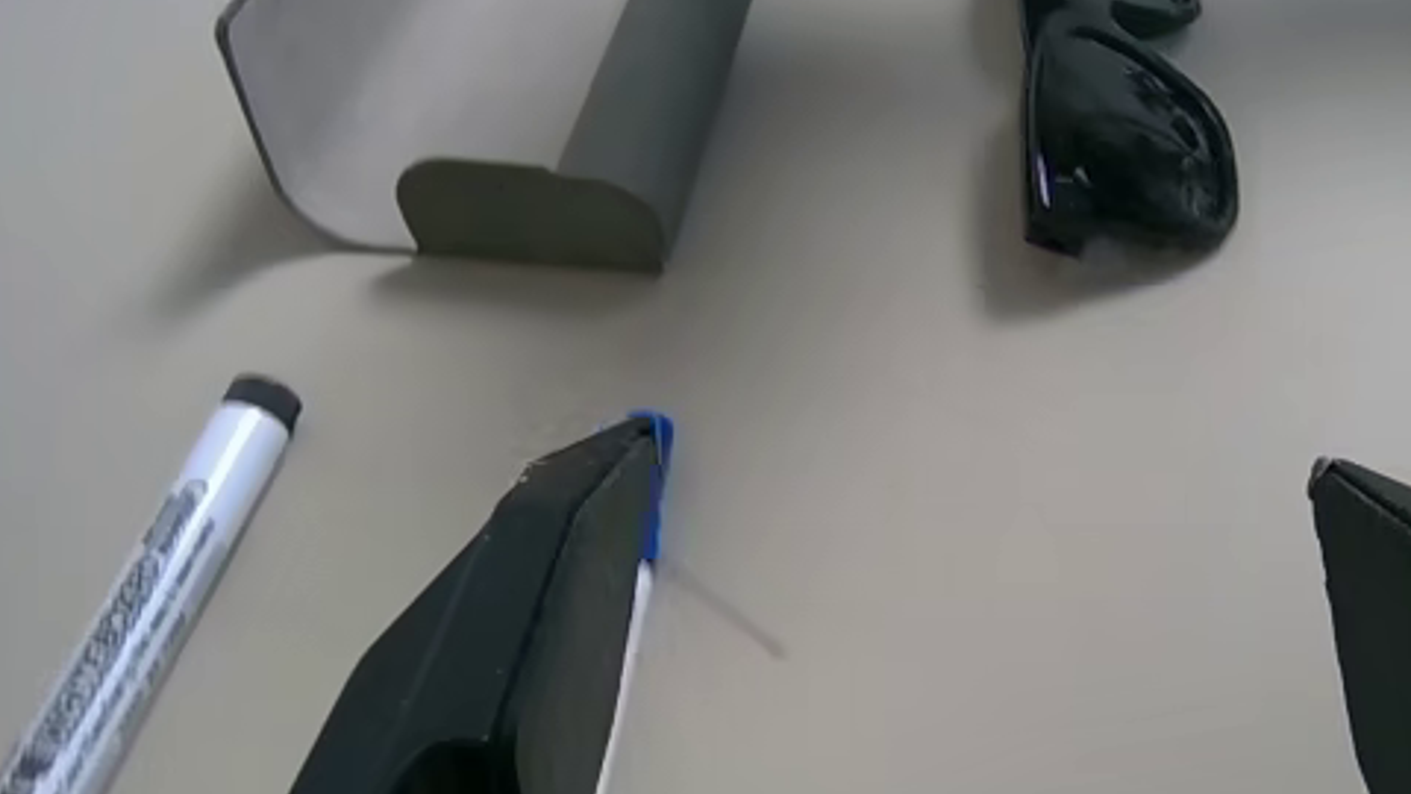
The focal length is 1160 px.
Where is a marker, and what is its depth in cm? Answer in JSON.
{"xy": [57, 771], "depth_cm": 17.9}
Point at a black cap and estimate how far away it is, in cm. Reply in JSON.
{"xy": [254, 389], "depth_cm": 22.3}
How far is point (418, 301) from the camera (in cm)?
25.5
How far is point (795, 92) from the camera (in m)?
0.30
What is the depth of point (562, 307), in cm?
25.4
